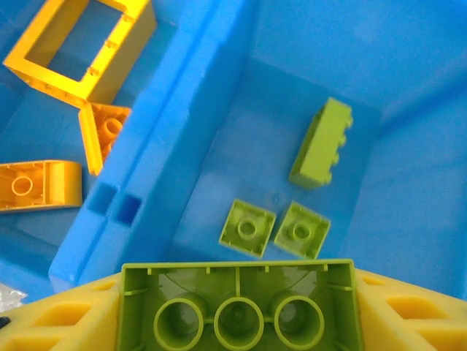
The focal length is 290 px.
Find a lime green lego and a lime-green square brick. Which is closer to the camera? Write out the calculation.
Lime green lego: at (287, 305), depth ≈ 8.0 cm
Lime-green square brick: at (249, 224), depth ≈ 20.0 cm
Compare the depths: 8.0 < 20.0
Closer to the camera: lime green lego
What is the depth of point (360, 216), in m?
0.214
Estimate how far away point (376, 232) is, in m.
0.187
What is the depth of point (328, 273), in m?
0.083
